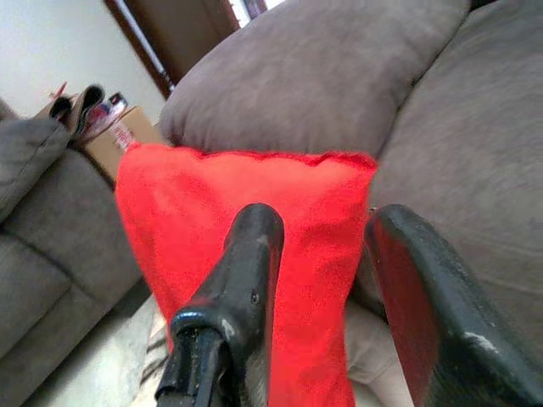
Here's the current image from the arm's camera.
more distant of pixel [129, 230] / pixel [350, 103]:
pixel [129, 230]
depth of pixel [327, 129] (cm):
32.9
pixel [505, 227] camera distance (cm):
28.2
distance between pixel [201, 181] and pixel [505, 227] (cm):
27.1
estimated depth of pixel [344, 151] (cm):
33.3
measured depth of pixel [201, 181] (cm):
33.4
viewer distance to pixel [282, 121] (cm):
32.9
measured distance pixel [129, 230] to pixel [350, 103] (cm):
32.9
